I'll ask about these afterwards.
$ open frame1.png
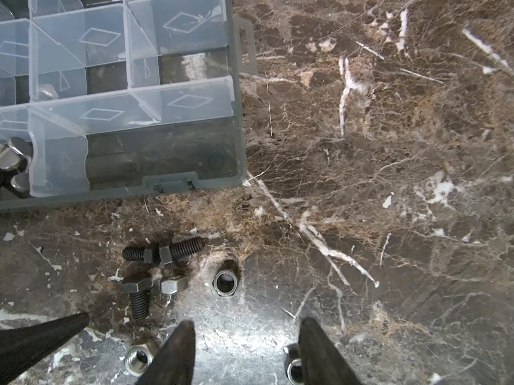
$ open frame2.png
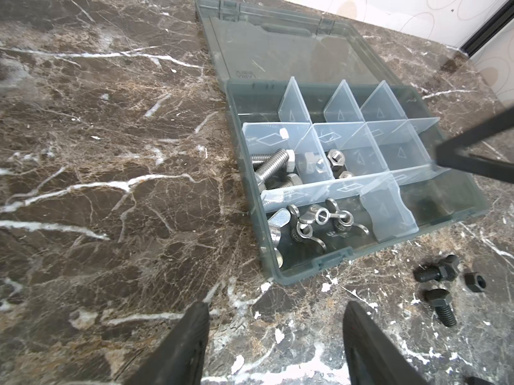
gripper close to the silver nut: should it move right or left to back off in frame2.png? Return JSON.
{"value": "left"}
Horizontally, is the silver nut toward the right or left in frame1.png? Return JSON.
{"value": "left"}
